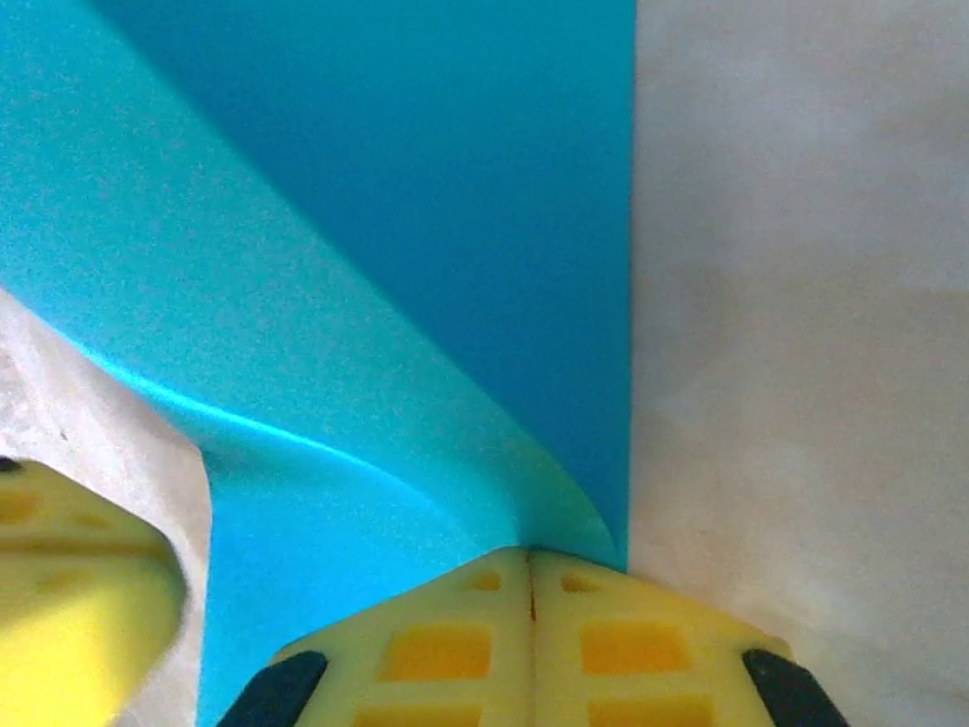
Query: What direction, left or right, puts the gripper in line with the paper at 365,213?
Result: left
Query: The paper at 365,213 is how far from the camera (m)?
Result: 0.082
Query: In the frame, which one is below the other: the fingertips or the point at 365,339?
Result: the fingertips
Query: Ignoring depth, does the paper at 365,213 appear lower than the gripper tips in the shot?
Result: no
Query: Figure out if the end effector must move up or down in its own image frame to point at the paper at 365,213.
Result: up
